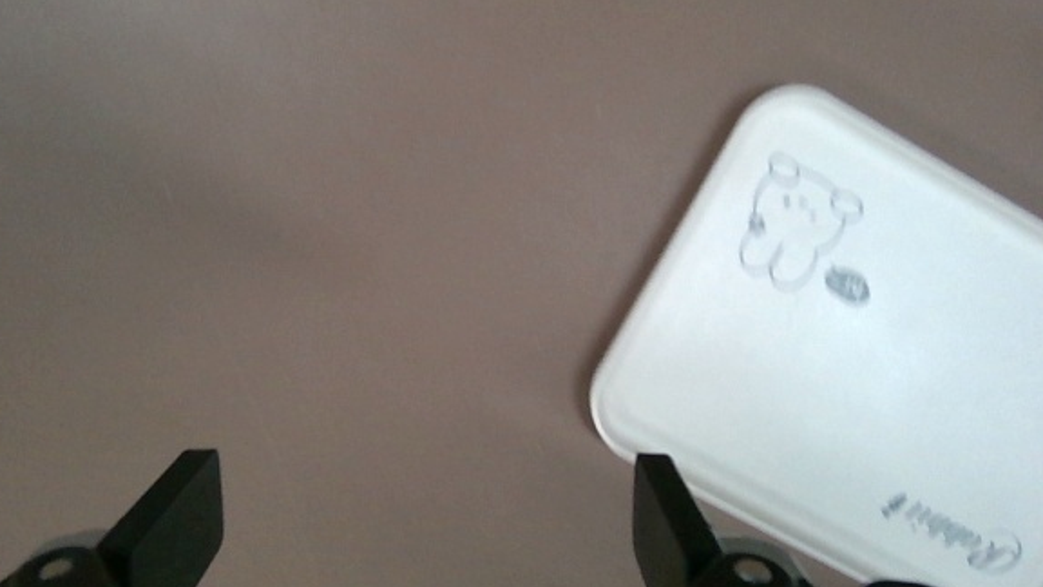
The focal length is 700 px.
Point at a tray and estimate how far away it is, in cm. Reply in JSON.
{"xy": [846, 366], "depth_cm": 37.3}
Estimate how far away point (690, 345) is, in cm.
37.0
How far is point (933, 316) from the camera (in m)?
0.372
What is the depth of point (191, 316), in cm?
37.1
